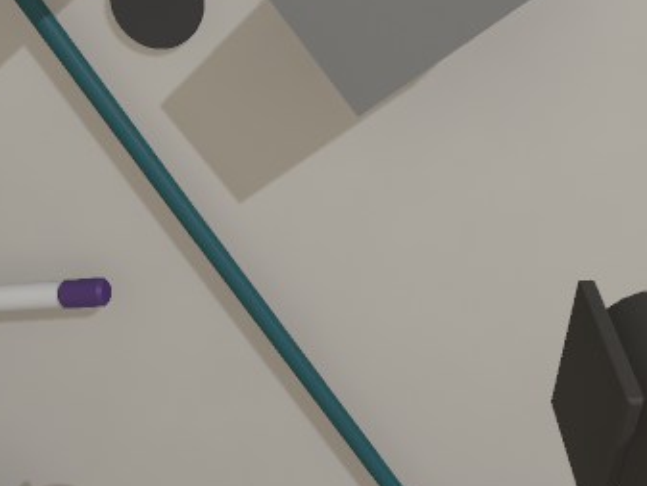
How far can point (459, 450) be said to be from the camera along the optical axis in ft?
0.81

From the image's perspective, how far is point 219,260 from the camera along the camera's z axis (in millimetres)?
226

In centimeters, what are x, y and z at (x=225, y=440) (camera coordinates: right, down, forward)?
(-2.9, 5.8, 25.9)

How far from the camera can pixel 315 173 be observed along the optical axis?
21.6cm

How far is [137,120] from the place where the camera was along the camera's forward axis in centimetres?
21.8

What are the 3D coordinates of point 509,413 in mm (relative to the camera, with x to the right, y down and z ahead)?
(50, 46, 238)

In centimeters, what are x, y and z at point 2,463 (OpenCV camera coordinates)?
(-10.1, 7.0, 27.8)

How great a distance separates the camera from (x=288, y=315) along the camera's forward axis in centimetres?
23.6

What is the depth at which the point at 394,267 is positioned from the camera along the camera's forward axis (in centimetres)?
22.4

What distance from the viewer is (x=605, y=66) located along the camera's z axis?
19.3 centimetres

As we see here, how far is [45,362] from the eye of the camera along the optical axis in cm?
25.7

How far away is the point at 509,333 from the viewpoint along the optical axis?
22.7cm
